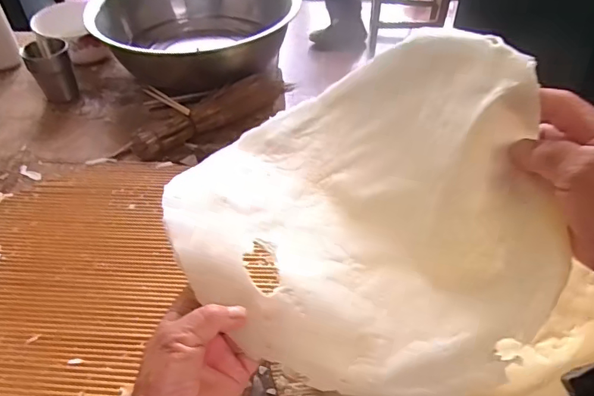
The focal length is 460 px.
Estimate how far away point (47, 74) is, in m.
0.788
